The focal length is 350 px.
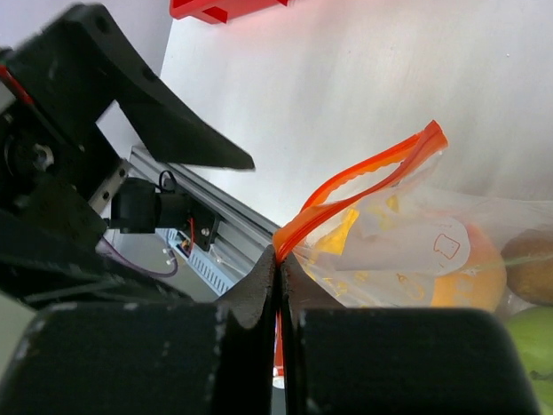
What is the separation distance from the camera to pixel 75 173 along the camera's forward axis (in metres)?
0.212

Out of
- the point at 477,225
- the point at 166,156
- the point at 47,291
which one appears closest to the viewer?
the point at 47,291

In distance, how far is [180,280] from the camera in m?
0.634

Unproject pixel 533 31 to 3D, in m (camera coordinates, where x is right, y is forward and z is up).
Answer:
(0.209, 0.278, 0.143)

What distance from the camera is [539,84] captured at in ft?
0.901

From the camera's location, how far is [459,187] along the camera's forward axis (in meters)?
0.317

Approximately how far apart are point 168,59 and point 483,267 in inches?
29.00

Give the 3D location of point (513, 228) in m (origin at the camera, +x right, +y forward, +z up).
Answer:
(0.199, 0.286, -0.018)

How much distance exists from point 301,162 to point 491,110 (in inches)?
9.05

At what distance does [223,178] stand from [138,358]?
578 millimetres

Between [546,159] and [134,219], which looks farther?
[134,219]

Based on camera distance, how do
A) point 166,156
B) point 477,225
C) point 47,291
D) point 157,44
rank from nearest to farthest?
1. point 47,291
2. point 166,156
3. point 477,225
4. point 157,44

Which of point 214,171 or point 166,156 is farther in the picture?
point 214,171

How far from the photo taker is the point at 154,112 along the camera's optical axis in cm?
21.5

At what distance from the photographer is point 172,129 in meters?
0.222

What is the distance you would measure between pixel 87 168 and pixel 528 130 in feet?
1.095

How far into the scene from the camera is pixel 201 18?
1.946 feet

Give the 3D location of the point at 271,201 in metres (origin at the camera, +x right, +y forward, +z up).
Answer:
(-0.008, 0.512, 0.009)

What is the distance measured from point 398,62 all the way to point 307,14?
169 millimetres

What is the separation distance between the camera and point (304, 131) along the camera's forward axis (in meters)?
0.466

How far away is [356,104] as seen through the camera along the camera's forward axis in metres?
0.405

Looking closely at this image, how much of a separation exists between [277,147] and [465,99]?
0.837ft

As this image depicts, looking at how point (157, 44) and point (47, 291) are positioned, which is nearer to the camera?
point (47, 291)
